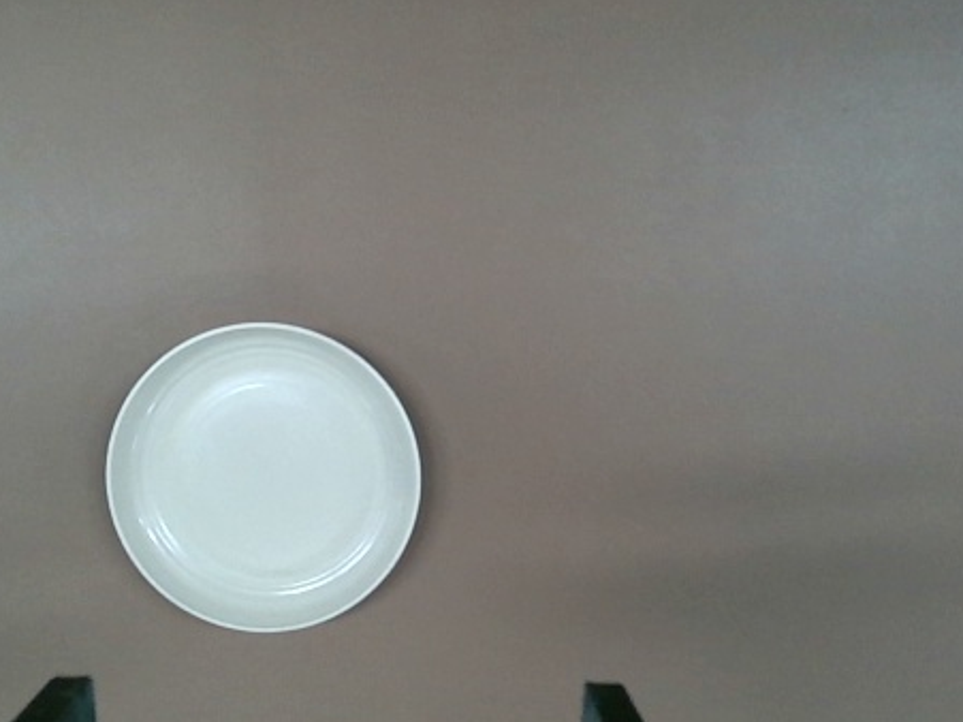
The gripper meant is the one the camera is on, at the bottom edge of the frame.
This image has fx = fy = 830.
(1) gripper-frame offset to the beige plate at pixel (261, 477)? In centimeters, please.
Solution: The gripper should go 7.6 cm left, 3.4 cm down and 37.7 cm forward.
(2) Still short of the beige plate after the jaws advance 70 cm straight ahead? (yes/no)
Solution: No.
